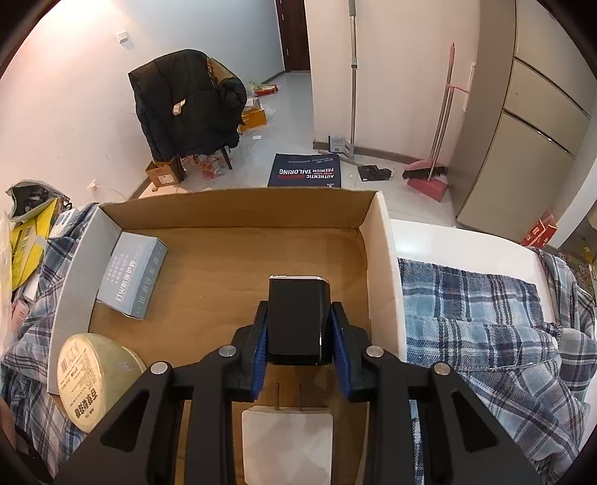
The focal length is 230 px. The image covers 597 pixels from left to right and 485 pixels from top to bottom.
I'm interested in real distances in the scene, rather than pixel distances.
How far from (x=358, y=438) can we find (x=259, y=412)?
0.06 metres

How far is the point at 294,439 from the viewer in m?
0.08

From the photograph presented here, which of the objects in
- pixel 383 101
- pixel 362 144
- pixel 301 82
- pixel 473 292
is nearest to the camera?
pixel 473 292

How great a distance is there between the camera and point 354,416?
0.327 feet

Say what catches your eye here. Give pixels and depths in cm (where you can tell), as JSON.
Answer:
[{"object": "white plug adapter", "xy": [287, 440], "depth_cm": 8.1}, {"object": "blue plaid cloth", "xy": [485, 310], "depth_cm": 12.3}, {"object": "navy tote bag", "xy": [305, 171], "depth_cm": 136.1}, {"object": "white table", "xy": [447, 241], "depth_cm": 16.4}, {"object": "black coat", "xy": [186, 104], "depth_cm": 89.6}, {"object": "round yellowish tin", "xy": [92, 380]}]

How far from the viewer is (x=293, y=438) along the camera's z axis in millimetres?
82

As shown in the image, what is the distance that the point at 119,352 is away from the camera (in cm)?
10.2

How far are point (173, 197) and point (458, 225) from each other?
1.31 metres

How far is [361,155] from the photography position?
140.0 cm

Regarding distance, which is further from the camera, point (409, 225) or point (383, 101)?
point (383, 101)

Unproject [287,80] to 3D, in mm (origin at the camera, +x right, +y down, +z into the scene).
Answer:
(-156, -2537, 2761)

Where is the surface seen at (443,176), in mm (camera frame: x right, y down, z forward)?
(907, -454, 1170)

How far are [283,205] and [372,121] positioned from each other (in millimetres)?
1362

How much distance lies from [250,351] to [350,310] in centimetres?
7.3

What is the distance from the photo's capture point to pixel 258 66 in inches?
95.97

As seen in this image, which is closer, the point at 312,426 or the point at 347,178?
the point at 312,426

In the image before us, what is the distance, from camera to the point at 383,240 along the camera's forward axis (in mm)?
114

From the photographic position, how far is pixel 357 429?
0.10 metres
